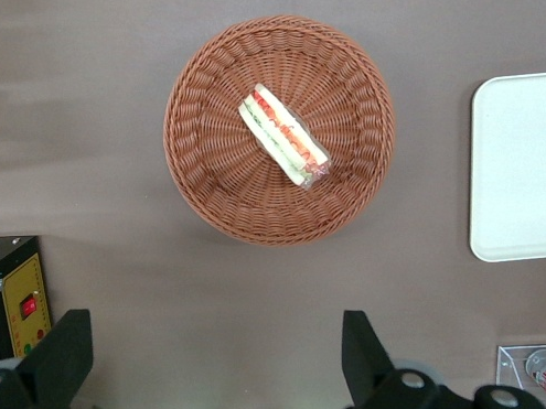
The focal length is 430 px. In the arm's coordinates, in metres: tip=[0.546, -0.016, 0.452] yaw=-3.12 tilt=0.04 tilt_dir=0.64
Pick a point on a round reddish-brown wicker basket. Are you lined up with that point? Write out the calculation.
Round reddish-brown wicker basket: at (205, 174)
Spot straight below the gripper: (252, 157)
Offset right in the image ~ -0.065 m
Offset up in the image ~ -0.023 m
Image right, in the arm's axes = (cos(yaw), sin(yaw)) = (cos(-3.12), sin(-3.12)) = (-1.000, -0.022)
Image up, in the arm's axes = (-sin(yaw), cos(yaw)) = (0.022, -1.000)
Move = offset right * image right + offset up * image up = -0.065 * (-1.000, -0.022) + (-0.023) * (0.022, -1.000) = (0.064, 0.024) m
Target = tip + move = (0.546, -0.016) + (0.064, 0.024) = (0.610, 0.008) m
Length of the move = sqrt(0.064**2 + 0.024**2) = 0.068 m
Lined up (within 0.02 m)? 0.068 >= 0.02, so no
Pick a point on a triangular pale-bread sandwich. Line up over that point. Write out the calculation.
Triangular pale-bread sandwich: at (284, 135)
Spot straight below the gripper: (252, 157)
Offset right in the image ~ 0.041 m
Offset up in the image ~ 0.038 m
Image right, in the arm's axes = (cos(yaw), sin(yaw)) = (cos(-3.12), sin(-3.12)) = (-1.000, -0.022)
Image up, in the arm's axes = (-sin(yaw), cos(yaw)) = (0.022, -1.000)
Move = offset right * image right + offset up * image up = 0.041 * (-1.000, -0.022) + 0.038 * (0.022, -1.000) = (-0.040, -0.039) m
Target = tip + move = (0.546, -0.016) + (-0.040, -0.039) = (0.506, -0.055) m
Length of the move = sqrt((-0.040)**2 + (-0.039)**2) = 0.056 m
Already lined up (within 0.02 m)? 0.056 >= 0.02, so no
